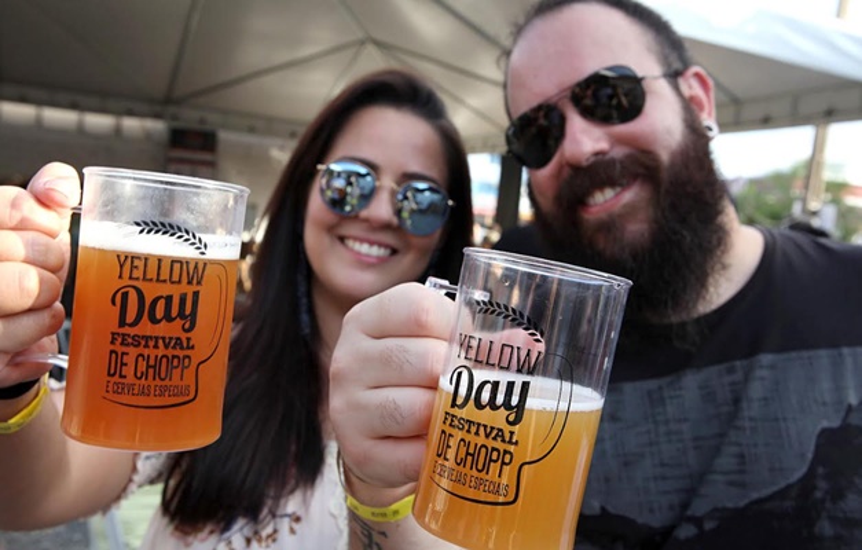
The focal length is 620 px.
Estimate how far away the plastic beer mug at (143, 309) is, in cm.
30.0
